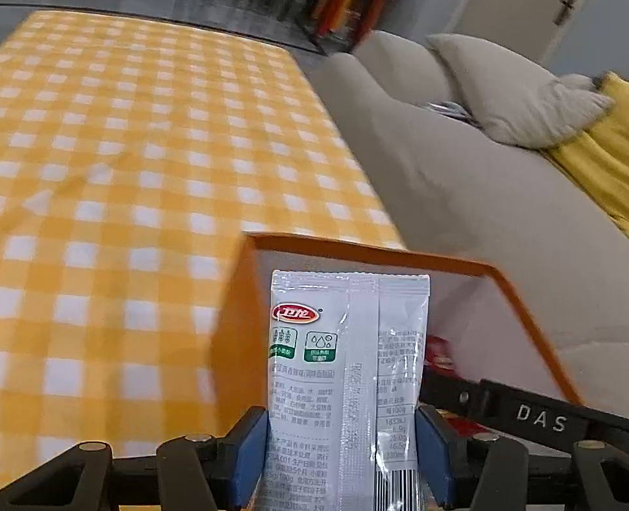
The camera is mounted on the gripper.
Say whether the spot at (32, 22) is located less than 490 millimeters from the camera that shot this.
1. No
2. Yes
=> 1.
Estimate the true distance between the spot at (6, 26) and the spot at (168, 116).
1. 1150 millimeters
2. 1831 millimeters
=> 2.
What's the distance to the spot at (24, 307) from the camera position?
1. 511 millimeters
2. 828 millimeters
3. 316 millimeters
=> 3.
Let me know the depth of the spot at (168, 116).
1. 187 millimeters
2. 606 millimeters
3. 104 millimeters
4. 337 millimeters
=> 2.
Estimate the distance between the camera and the spot at (432, 425).
1. 115 millimeters
2. 72 millimeters
=> 1.
How far does the spot at (6, 26) lie from the point of view of this shot?
1. 976 millimeters
2. 1674 millimeters
3. 569 millimeters
4. 2872 millimeters
=> 2.
